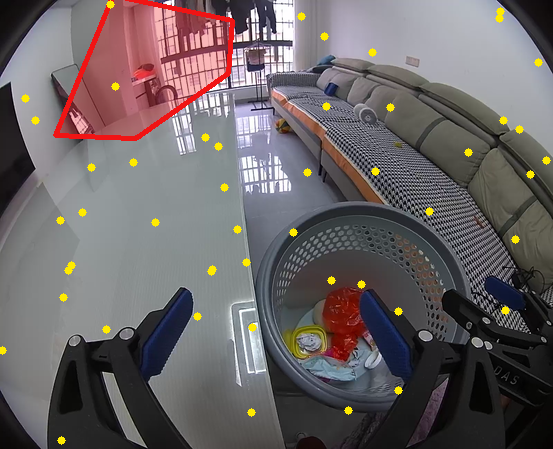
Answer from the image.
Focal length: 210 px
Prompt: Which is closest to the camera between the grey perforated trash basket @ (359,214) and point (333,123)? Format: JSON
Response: {"answer": "grey perforated trash basket @ (359,214)"}

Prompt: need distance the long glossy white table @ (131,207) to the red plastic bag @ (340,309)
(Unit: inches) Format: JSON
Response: {"answer_in": 15.0}

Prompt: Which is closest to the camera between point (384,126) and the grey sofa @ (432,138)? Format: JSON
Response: {"answer": "grey sofa @ (432,138)"}

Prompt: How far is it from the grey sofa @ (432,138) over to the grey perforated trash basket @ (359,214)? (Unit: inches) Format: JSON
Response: {"answer_in": 43.8}

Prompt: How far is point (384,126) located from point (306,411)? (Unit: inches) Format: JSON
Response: {"answer_in": 63.9}

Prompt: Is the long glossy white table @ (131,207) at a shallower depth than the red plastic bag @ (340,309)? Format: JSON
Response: {"answer": true}

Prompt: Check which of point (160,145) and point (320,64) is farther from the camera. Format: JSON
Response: {"answer": "point (320,64)"}

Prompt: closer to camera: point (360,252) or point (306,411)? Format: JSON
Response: {"answer": "point (360,252)"}

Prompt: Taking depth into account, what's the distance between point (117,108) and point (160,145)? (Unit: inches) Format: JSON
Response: {"answer_in": 79.8}

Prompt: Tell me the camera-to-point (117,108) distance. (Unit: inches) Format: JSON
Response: {"answer_in": 56.0}

